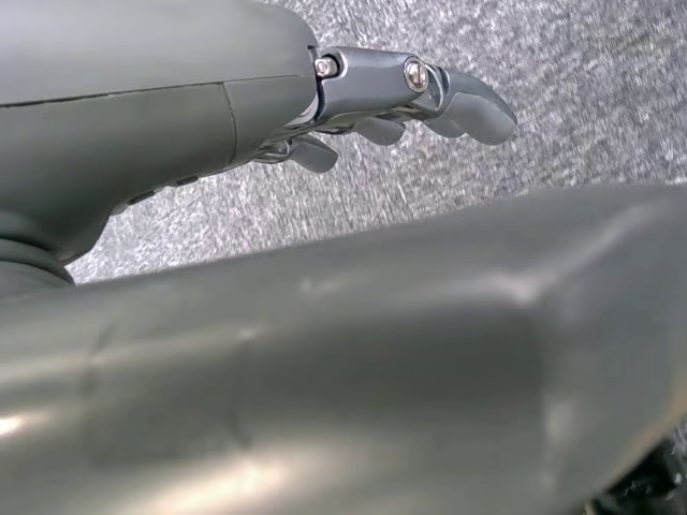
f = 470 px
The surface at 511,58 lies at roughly 63.0 centimeters from the camera.
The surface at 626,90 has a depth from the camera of 54.7 centimeters.
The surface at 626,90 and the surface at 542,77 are 10.8 centimeters apart.
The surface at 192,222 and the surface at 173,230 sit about 8.3 centimeters from each other.
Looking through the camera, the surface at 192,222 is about 112.6 centimeters away.
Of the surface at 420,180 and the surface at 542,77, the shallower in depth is the surface at 542,77.
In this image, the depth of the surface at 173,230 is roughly 117.8 centimeters.
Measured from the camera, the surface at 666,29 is 51.5 centimeters away.
